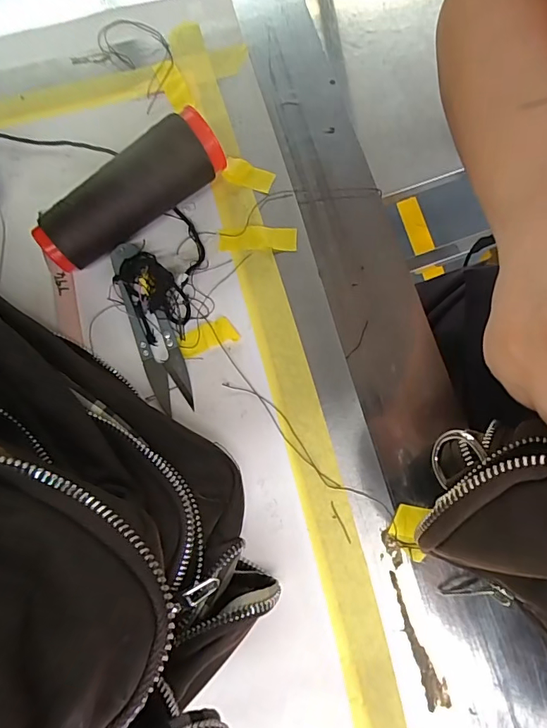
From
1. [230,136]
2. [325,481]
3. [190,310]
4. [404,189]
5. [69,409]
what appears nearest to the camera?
[69,409]

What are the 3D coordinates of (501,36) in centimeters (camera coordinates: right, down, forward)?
(11.1, -16.0, 21.9)

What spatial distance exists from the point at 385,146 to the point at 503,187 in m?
0.443

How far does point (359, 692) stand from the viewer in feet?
0.684

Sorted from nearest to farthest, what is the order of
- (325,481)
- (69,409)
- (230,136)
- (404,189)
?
(69,409), (325,481), (230,136), (404,189)

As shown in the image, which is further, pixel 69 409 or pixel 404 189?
pixel 404 189

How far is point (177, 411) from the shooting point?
9.80 inches

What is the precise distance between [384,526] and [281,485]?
5.6cm

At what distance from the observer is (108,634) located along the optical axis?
11.6 cm

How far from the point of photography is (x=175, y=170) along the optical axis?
0.812 ft

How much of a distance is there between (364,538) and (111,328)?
0.594ft

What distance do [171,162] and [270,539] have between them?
20.9 cm

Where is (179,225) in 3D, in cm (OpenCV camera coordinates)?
(-5.8, -8.5, 27.4)

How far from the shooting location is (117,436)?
0.204 meters

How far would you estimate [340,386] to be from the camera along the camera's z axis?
248 mm

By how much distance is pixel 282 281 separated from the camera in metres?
0.264

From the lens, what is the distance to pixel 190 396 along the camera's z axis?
9.81 inches

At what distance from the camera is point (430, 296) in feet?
1.455

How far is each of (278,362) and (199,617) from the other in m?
0.130

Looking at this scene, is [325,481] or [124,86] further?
[124,86]

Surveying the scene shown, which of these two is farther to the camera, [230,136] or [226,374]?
[230,136]

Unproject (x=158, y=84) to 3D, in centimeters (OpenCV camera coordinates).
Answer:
(-7.7, -18.8, 29.9)

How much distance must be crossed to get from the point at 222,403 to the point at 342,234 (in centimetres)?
12.5
